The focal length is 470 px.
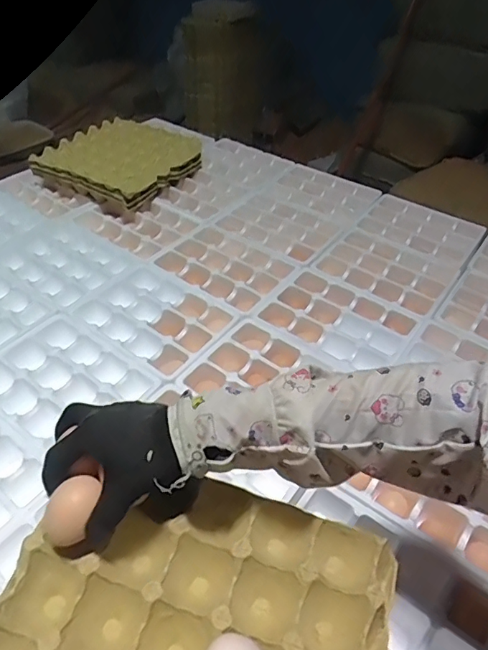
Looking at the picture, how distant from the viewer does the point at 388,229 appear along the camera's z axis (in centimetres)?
104.3

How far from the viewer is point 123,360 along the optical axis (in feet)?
2.397

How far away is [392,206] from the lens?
113.3 cm

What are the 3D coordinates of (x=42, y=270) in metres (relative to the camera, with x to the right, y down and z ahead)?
(-0.385, -0.104, 0.899)

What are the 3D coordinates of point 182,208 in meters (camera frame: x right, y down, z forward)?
(-0.142, -0.271, 1.092)

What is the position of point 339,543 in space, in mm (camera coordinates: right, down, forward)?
(80, 183, 393)

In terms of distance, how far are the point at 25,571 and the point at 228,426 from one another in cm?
19.3

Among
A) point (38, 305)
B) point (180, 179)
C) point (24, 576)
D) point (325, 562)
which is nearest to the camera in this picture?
point (24, 576)

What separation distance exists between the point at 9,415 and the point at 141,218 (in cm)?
54.7

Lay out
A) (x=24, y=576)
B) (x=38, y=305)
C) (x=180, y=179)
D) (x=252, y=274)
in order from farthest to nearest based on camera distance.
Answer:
(x=180, y=179), (x=252, y=274), (x=38, y=305), (x=24, y=576)

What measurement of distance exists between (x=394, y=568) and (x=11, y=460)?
0.480m

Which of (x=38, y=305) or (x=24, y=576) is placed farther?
(x=38, y=305)

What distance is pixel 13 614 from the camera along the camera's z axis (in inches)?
12.93

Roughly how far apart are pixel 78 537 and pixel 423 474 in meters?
0.248

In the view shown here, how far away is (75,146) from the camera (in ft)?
3.737

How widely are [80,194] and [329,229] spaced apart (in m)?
0.579

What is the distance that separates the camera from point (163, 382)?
0.700 metres

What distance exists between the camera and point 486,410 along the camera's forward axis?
29.3cm

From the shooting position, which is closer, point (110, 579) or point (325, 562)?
point (110, 579)

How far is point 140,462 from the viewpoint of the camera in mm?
326

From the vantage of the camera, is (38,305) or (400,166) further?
(400,166)

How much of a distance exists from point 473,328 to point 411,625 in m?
0.486

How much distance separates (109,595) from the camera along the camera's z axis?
0.351 m
